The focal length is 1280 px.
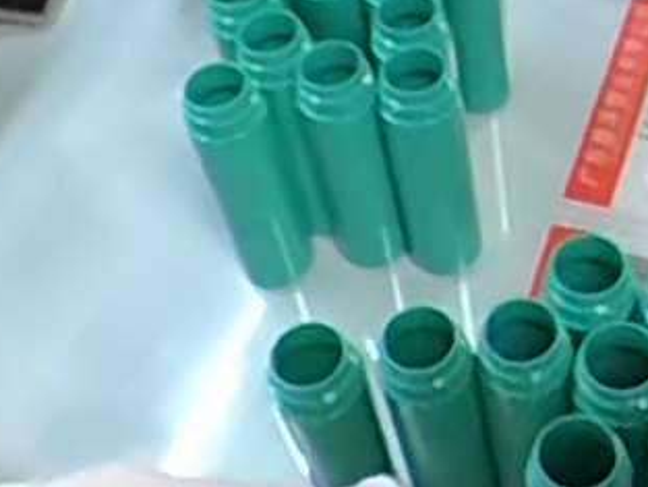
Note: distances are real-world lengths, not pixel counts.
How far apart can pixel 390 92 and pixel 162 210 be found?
55.4cm

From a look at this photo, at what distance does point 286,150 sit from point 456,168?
0.333 feet

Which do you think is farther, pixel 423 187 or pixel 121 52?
pixel 121 52

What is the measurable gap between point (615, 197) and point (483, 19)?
0.163m

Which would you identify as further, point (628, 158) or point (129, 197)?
point (129, 197)

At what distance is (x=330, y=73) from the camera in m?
0.729

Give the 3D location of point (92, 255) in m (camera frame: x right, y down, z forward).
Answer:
(-0.213, 0.011, 1.230)

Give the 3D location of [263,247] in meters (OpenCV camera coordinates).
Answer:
(-0.038, 0.002, 0.832)

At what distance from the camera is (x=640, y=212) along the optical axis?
84.7 cm

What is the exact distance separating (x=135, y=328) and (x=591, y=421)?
75.8cm

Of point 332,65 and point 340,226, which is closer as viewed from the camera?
point 332,65

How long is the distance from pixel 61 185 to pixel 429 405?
2.181 ft

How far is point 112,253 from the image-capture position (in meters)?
1.235

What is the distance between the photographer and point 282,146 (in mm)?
765

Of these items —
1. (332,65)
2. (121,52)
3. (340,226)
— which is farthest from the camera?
(121,52)

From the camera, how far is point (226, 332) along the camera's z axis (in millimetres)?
1289

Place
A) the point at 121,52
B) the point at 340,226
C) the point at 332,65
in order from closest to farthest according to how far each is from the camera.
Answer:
1. the point at 332,65
2. the point at 340,226
3. the point at 121,52

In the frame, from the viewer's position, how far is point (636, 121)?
896 mm

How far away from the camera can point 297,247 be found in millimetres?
837

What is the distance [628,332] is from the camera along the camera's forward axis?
58.3cm

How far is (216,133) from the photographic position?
73.2 cm

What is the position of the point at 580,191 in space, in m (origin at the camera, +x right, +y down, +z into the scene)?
(0.174, -0.035, 0.855)

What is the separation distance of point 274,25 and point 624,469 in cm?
34.8
